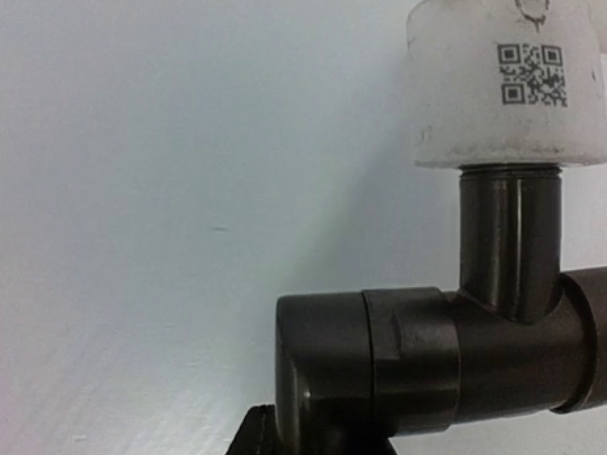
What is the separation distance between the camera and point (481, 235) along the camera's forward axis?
0.082m

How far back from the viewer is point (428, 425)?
0.253 ft

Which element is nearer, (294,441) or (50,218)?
(294,441)

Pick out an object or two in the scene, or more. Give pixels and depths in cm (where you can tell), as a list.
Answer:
- white cylindrical fitting (514,79): 7.3 cm
- water faucet (475,341)

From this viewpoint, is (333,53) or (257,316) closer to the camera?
(257,316)

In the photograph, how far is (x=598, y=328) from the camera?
73 millimetres

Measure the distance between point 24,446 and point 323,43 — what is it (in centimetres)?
27.0

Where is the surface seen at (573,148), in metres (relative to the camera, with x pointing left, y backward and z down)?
(-0.050, -0.073, -0.014)

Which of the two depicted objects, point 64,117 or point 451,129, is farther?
point 64,117

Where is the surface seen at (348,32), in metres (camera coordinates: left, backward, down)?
(-0.025, -0.234, -0.108)

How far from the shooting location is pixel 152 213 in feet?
0.696

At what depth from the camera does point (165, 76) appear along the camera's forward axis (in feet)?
0.739

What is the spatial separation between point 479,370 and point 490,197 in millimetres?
32

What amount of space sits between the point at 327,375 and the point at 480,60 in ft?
0.205

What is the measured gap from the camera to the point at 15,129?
0.713ft

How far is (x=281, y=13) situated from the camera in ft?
0.771

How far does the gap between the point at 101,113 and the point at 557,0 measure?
0.219 metres

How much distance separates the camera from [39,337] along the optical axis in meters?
0.198
